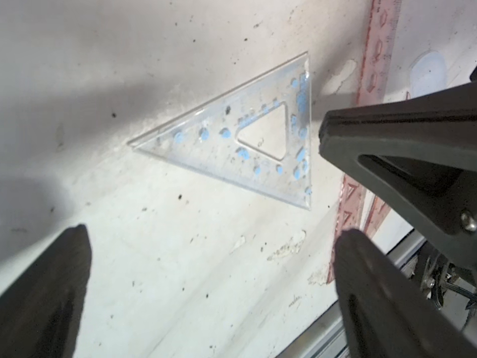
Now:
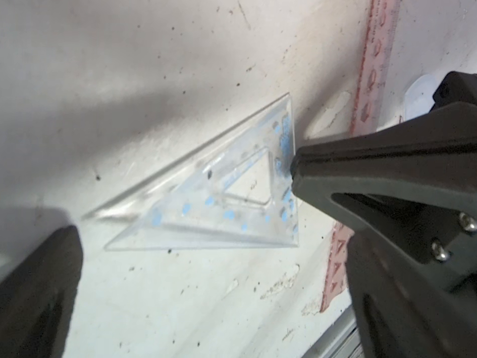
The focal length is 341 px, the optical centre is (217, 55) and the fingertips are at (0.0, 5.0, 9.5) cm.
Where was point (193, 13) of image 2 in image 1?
out of view
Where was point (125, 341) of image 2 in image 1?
[137, 281]
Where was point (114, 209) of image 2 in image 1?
[130, 146]
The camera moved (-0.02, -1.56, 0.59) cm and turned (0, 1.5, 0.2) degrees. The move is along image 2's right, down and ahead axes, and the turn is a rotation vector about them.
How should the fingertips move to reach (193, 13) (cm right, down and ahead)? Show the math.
Same point in image 1: out of view, so can't triangulate
Estimated depth ~ 10.4 cm
Right of the camera = (x - centre x) * depth / focal length = (193 - 217) * 10.4 / 341 = -0.7 cm
Down from the camera = (y - centre y) * depth / focal length = (13 - 55) * 10.4 / 341 = -1.3 cm
Offset = (right, down, depth) - fingertips = (-0.7, -1.3, 10.4) - (0.0, 5.0, 9.5) = (-0.7, -6.3, 0.9) cm
Between the fingers? no
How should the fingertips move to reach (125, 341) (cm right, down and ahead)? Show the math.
Same point in image 1: (137, 281)
Lens distortion: small
Corrected for the turn = (137, 281) rotated by (0, -1.5, -0.2) degrees = (128, 283)
Parallax in y = 283 - 341 = -58 px
Pixels from centre = 283 - 55 = 228 px
Depth = (focal length * move down - pixels from centre * move ahead) / parallax = (341 * (-1.56) - 228 * 0.59) / (-58) = (-531.96 - 134.52) / (-58) = -666.48 / (-58) = 11.5 cm
Right of the camera ~ -3.1 cm
Down from the camera ~ 9.1 cm
Offset = (right, down, depth) - fingertips = (-3.1, 9.1, 11.5) - (0.0, 5.0, 9.5) = (-3.1, 4.1, 2.0) cm
Between the fingers? no
